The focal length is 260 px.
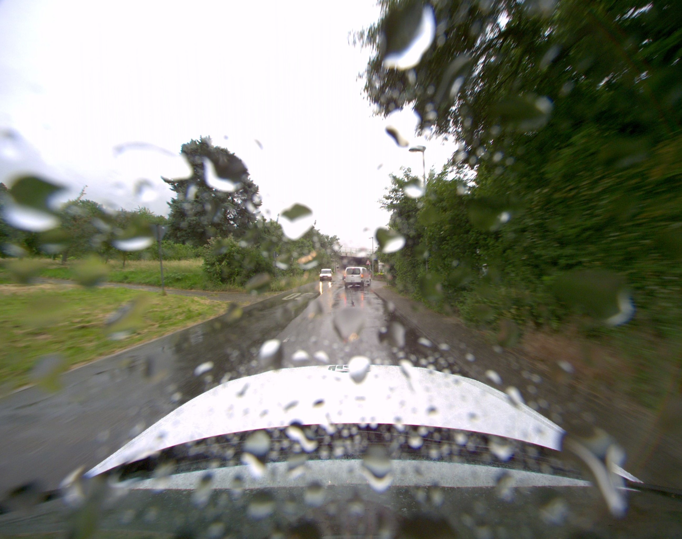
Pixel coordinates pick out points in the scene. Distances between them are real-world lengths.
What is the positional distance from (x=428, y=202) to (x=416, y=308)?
3.59 metres

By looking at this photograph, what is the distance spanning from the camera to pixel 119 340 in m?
5.83

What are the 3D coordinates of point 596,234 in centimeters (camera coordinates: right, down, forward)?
(339, -45, 344)

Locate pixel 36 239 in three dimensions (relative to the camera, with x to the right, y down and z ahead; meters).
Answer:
(-31.46, -2.90, 25.99)

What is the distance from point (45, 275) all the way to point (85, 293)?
15.1m

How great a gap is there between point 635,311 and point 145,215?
88734mm

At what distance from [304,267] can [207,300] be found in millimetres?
22980

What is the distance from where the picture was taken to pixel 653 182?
2.76 meters

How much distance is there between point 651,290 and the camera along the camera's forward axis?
2.82m

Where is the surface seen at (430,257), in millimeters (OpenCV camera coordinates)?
(3035, -374, 9100)

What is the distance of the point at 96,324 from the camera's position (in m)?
6.20

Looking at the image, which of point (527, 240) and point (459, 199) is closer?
point (527, 240)

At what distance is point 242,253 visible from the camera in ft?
62.2

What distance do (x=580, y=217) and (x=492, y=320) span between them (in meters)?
2.43

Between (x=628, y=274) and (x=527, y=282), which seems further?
(x=527, y=282)

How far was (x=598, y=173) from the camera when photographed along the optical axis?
3.23 m

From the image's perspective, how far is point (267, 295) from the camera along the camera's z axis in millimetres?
16183

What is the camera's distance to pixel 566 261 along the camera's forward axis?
392 cm

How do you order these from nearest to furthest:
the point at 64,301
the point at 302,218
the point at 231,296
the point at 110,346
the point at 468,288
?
the point at 110,346, the point at 468,288, the point at 64,301, the point at 231,296, the point at 302,218

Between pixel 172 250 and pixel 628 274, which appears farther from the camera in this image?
pixel 172 250

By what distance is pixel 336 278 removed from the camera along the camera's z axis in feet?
72.9

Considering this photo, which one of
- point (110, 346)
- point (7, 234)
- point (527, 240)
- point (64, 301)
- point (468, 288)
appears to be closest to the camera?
point (527, 240)

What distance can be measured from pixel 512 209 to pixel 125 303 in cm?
1093
